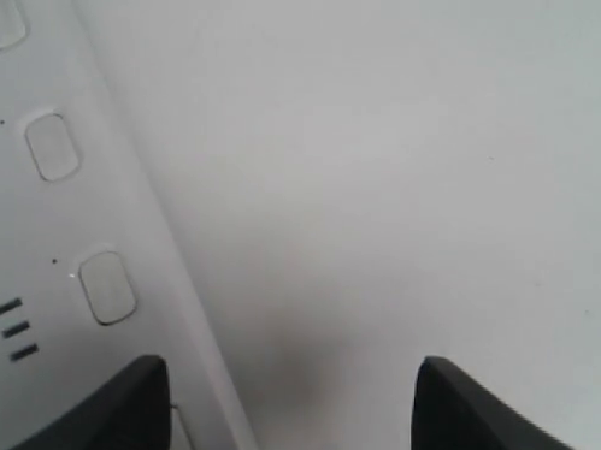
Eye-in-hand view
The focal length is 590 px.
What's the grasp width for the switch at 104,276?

I'd say 1.1 cm.

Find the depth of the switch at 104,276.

15.4 cm or so.

